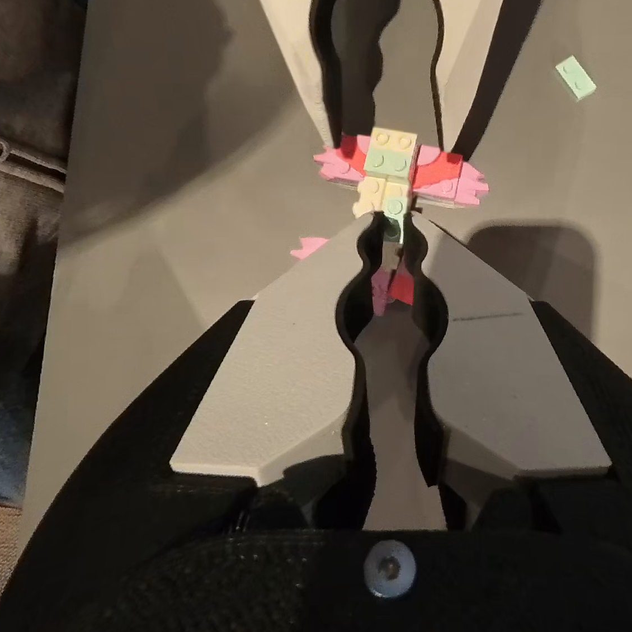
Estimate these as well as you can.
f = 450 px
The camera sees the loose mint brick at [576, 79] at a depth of 0.150 meters.
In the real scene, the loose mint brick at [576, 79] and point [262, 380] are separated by 0.163 meters, point to point.
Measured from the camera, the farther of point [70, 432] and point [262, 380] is point [70, 432].
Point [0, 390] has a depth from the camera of 0.309 meters.
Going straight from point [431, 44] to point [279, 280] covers 0.134 meters.
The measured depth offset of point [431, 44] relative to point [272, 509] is 0.104 meters.
